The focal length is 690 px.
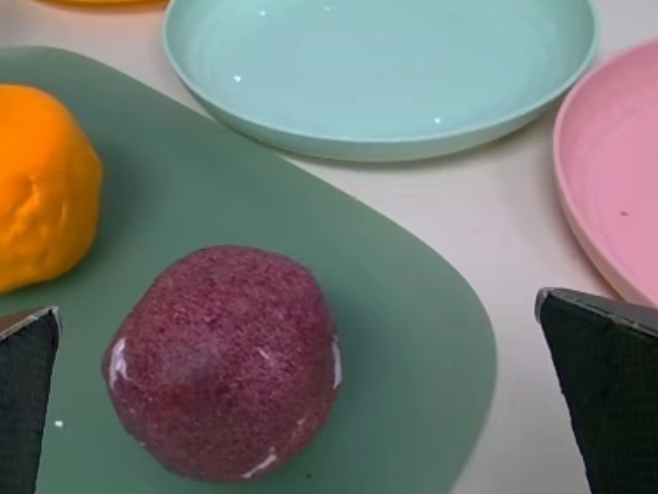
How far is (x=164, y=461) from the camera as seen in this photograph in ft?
0.552

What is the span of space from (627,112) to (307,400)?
19.6cm

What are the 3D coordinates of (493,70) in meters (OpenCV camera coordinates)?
(0.070, -0.077, 0.316)

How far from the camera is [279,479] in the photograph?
0.615 ft

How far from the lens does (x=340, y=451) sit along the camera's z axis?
0.193 metres

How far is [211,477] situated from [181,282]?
0.166ft

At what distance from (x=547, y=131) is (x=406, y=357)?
131mm

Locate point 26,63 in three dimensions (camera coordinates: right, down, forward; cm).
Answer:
(-15.2, -9.3, 33.4)

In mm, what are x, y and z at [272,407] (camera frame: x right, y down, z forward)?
(-13, 38, 161)

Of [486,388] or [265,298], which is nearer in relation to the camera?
[265,298]

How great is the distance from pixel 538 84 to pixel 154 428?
220mm

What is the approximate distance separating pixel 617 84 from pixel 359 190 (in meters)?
0.116

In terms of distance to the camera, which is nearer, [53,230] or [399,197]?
[53,230]

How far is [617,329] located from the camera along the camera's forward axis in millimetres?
85

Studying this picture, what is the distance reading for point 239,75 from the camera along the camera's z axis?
32.4 centimetres

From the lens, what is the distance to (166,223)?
254mm

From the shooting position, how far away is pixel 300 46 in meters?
0.341

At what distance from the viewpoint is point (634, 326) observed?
0.082m

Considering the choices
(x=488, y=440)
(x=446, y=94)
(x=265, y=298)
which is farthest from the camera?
(x=446, y=94)

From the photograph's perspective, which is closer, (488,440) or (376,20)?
(488,440)

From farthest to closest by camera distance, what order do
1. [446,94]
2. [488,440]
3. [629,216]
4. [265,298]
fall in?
[446,94]
[629,216]
[488,440]
[265,298]

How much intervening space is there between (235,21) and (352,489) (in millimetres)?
253

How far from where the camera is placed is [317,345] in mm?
170
